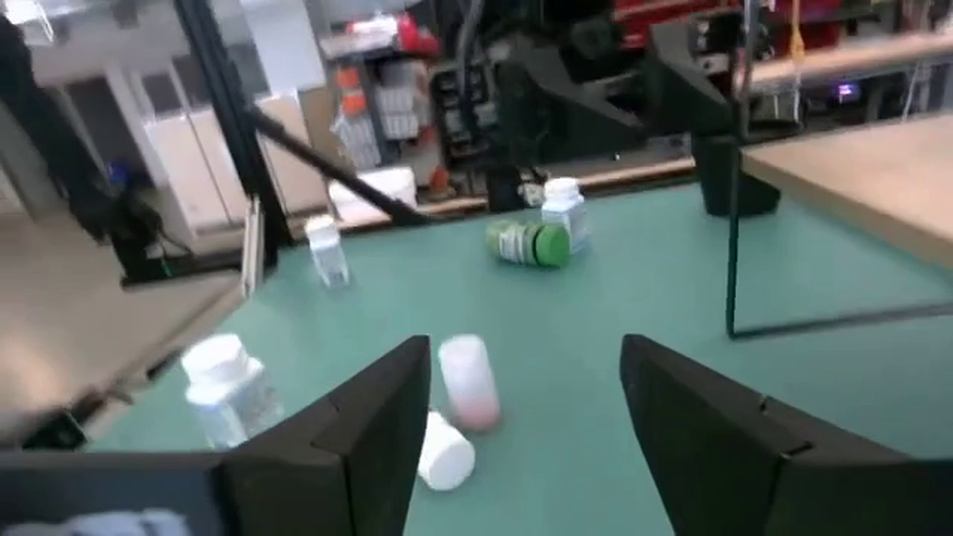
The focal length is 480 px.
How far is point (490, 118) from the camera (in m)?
0.262
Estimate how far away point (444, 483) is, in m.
0.282
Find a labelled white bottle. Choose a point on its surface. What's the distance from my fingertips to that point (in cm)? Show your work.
Where the fingertips would meet: pixel (525, 352), depth ~ 10.9 cm
Labelled white bottle: pixel (465, 359), depth ~ 30.8 cm
Ahead = object depth - fingertip depth = 30.8 - 10.9 = 19.9 cm
Right of the fingertips ~ -1.9 cm
Down from the fingertips ~ 3.9 cm
Straight-line distance = sqrt(ahead**2 + right**2 + down**2) = sqrt(19.9**2 + (-1.9)**2 + 3.9**2) = 20.4 cm
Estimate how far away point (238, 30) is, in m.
4.230
